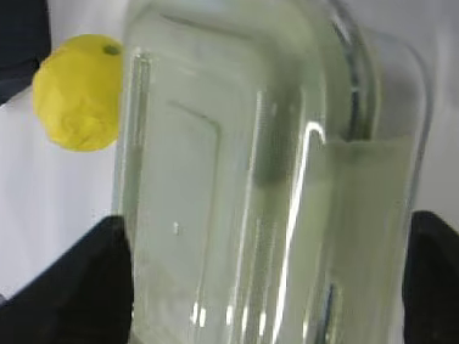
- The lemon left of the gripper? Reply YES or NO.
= YES.
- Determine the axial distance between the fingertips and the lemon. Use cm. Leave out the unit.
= 16.9
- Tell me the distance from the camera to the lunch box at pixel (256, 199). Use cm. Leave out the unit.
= 15.3
